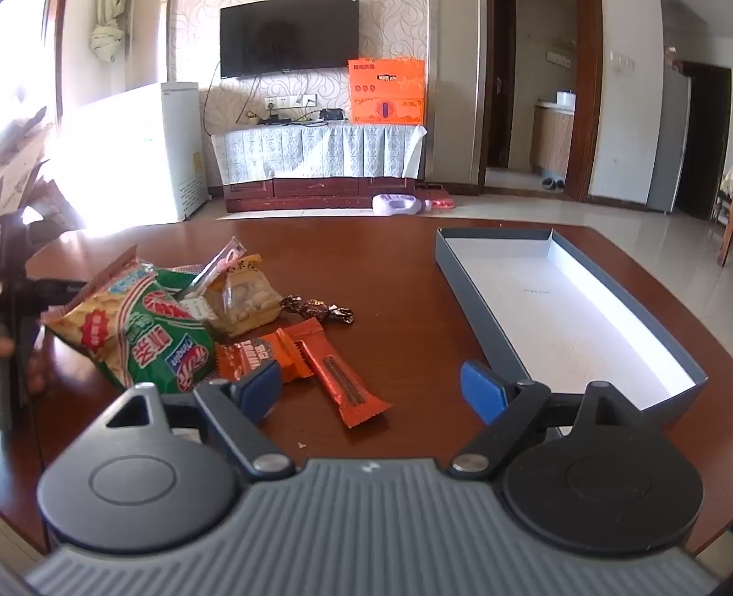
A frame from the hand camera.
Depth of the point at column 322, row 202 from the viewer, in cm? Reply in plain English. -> The point at column 322, row 202 sits 216.1 cm from the camera.
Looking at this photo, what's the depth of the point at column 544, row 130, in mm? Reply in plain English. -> The range from the camera to the point at column 544, row 130 is 3256 mm.
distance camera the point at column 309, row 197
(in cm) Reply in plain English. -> The distance between the lens and the point at column 309, row 197 is 215.0 cm.
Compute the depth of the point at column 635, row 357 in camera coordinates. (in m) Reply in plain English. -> In camera coordinates, the point at column 635, row 357 has a depth of 0.307 m.
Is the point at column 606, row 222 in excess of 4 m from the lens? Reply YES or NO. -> NO
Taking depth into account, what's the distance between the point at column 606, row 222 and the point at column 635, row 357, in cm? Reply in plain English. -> The point at column 606, row 222 and the point at column 635, row 357 are 289.5 cm apart.
